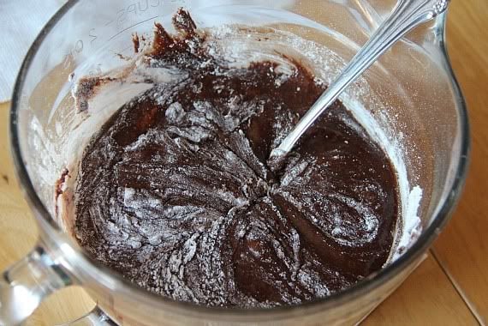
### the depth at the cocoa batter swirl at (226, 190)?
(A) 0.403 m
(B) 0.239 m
A

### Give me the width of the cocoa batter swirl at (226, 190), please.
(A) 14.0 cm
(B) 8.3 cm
A

